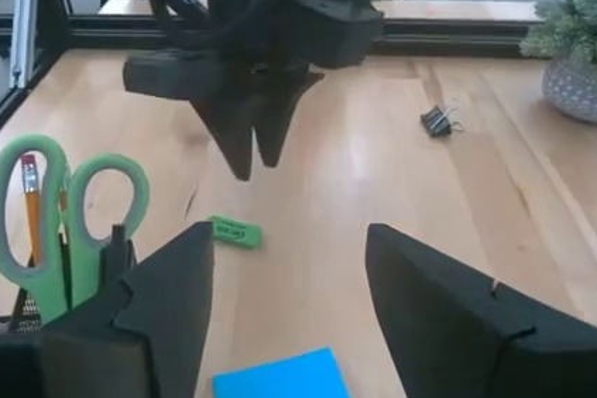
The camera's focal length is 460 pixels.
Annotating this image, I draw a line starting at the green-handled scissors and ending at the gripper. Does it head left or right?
Right.

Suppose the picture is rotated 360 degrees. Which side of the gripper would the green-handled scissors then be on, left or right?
Left.

